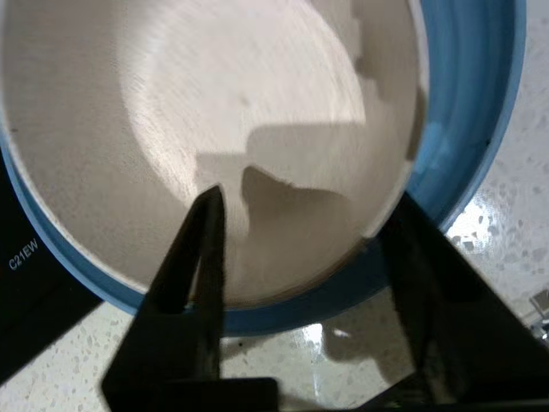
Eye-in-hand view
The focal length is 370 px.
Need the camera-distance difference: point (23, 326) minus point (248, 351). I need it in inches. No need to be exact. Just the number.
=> 1
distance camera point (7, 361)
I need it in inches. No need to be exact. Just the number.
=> 8
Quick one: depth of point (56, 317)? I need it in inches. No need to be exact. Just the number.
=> 8
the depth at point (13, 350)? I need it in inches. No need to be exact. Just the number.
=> 8
